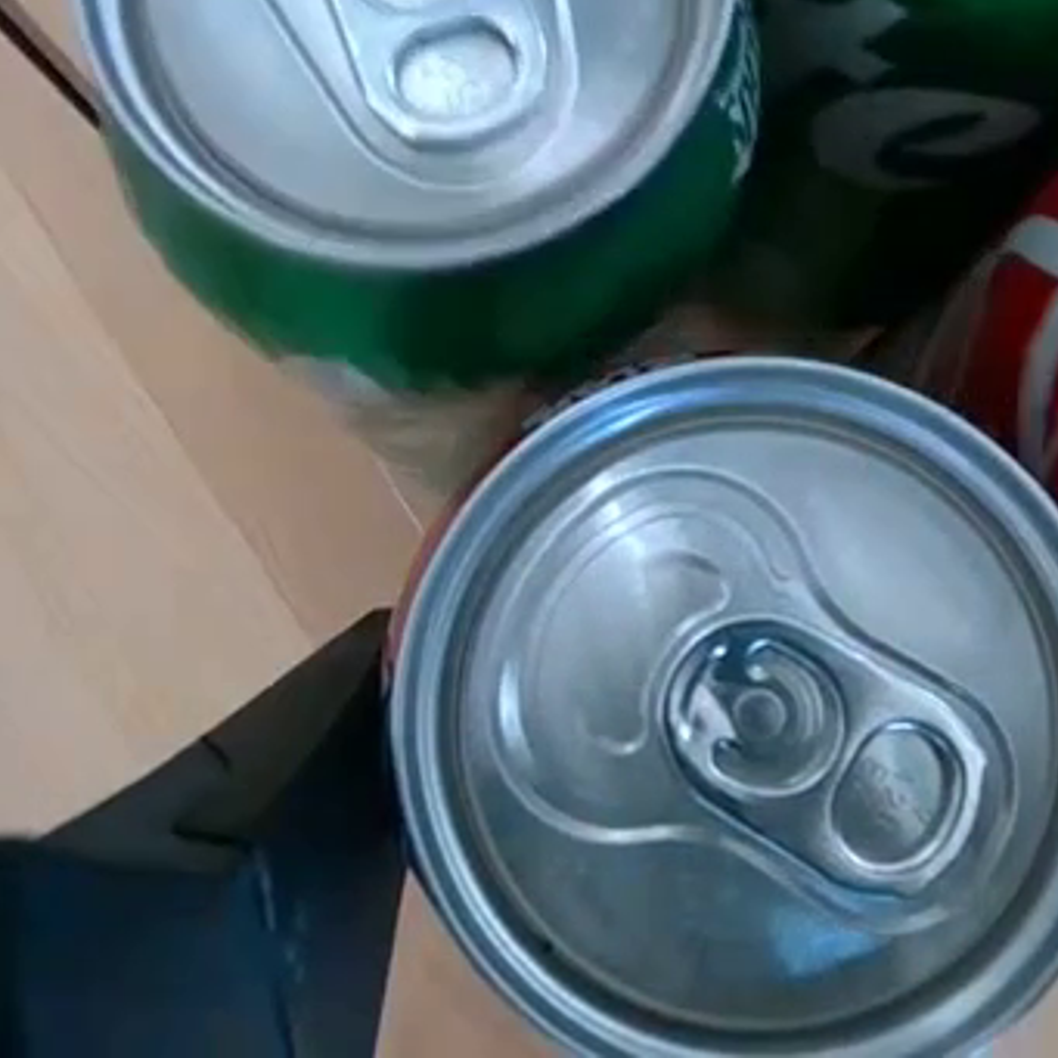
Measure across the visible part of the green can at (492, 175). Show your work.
Actual span ≈ 5.5 cm
Endpoints: (119, 175), (743, 175)
Apparent span = 743 − 119 = 624 px
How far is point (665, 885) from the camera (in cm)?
7.3
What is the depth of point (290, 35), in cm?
8.1
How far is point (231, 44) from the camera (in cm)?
8.1
